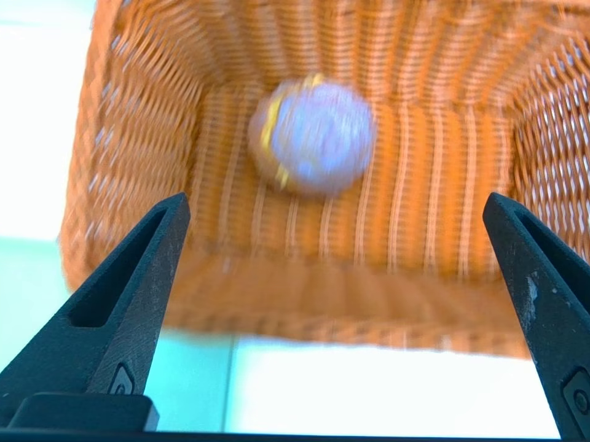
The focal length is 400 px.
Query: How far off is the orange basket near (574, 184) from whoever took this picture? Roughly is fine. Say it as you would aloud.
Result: two hundred twenty-six millimetres
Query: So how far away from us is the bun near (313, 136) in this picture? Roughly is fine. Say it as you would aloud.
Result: two hundred thirty-five millimetres
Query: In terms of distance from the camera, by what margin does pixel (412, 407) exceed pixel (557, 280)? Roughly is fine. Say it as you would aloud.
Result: one hundred ninety-three millimetres
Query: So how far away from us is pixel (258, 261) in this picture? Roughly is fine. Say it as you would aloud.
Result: two hundred seventy-three millimetres
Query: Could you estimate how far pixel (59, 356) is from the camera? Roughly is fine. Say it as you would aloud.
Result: sixty-six millimetres
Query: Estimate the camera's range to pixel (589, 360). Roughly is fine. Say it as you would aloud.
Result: sixty-nine millimetres
